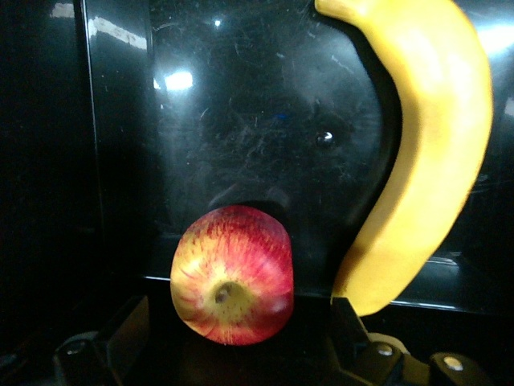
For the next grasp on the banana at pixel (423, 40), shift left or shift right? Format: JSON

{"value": "right"}

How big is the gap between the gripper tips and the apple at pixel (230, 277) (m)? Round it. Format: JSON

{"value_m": 0.03}

